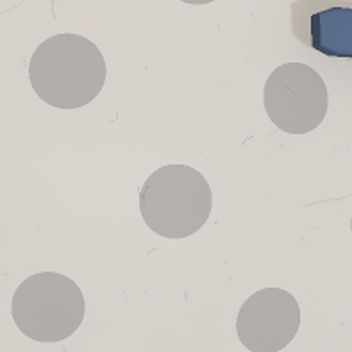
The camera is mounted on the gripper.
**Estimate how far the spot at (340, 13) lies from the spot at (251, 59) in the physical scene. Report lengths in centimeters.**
Approximately 3.4 centimeters.

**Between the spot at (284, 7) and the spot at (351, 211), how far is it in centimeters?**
That's roughly 7.3 centimeters.

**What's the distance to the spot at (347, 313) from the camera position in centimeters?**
Approximately 21.1 centimeters.

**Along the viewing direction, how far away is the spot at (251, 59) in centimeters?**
Depth: 19.7 centimeters.

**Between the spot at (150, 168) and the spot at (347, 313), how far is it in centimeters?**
Looks like 8.9 centimeters.

